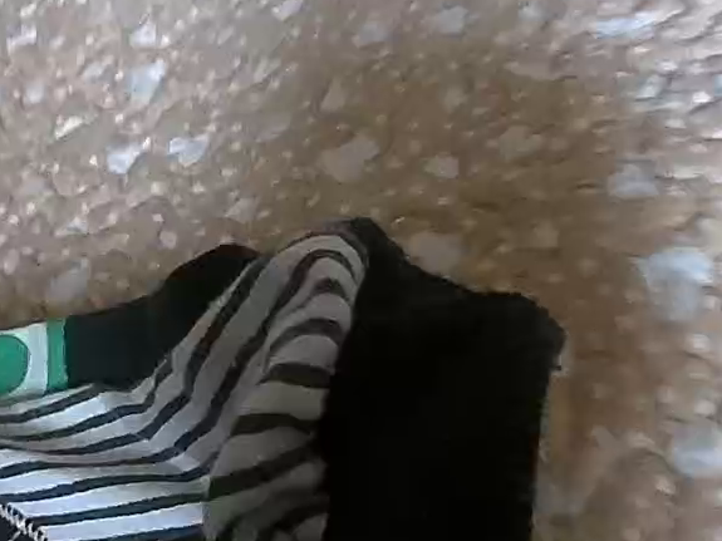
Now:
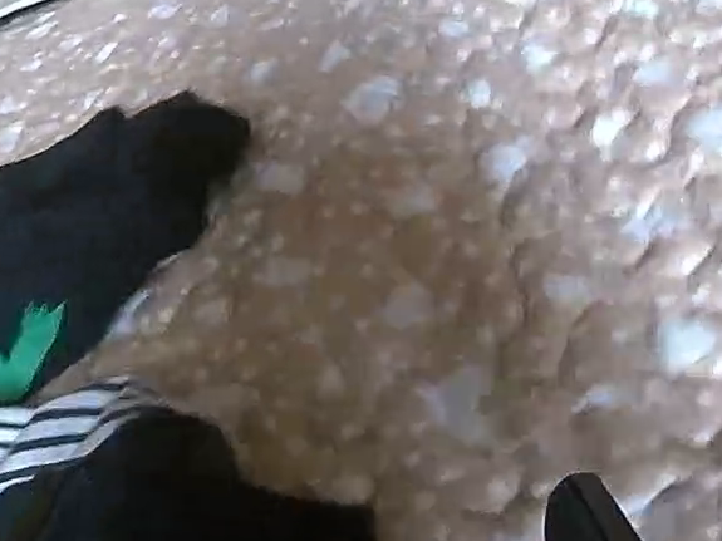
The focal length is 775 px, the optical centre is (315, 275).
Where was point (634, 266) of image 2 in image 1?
out of view
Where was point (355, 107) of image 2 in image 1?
[648, 273]
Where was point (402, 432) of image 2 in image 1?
out of view
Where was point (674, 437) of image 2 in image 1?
out of view
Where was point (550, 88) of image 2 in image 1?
out of view
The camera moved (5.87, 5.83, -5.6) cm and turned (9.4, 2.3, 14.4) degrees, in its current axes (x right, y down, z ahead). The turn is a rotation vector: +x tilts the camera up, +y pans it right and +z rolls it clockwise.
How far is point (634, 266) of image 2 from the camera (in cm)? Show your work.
Match in image 1: out of view, so can't triangulate
Estimated depth ≈ 16.5 cm
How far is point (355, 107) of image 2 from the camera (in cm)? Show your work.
Match in image 1: (648, 273)
Lens distortion: too large to triangulate
Estimated depth ≈ 22.4 cm
